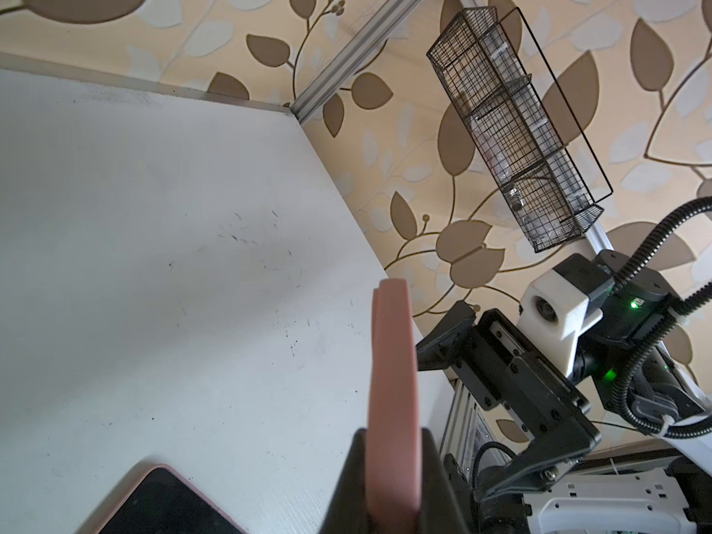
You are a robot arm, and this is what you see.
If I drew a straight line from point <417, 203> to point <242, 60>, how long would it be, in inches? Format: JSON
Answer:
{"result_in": 16.4}
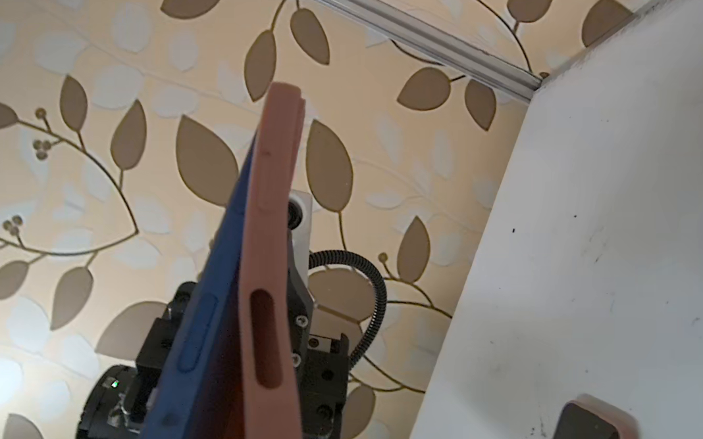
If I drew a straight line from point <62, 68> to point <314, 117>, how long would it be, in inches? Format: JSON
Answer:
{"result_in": 16.6}
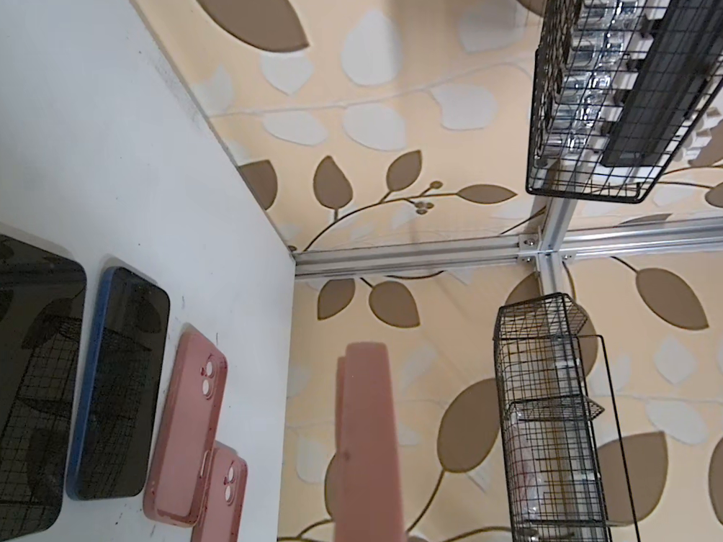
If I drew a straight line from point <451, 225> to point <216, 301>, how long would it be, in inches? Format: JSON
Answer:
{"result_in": 15.6}
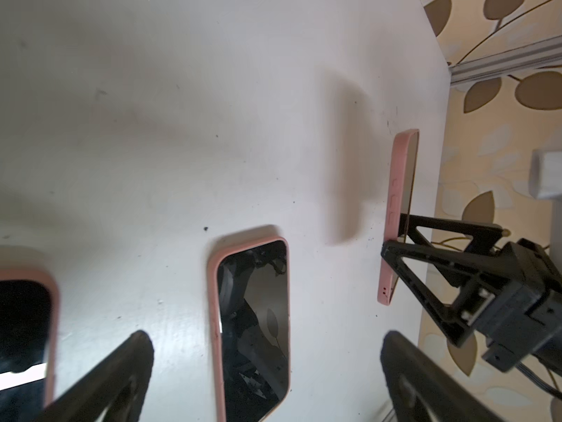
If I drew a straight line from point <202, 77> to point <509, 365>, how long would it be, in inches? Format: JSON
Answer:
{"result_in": 10.6}
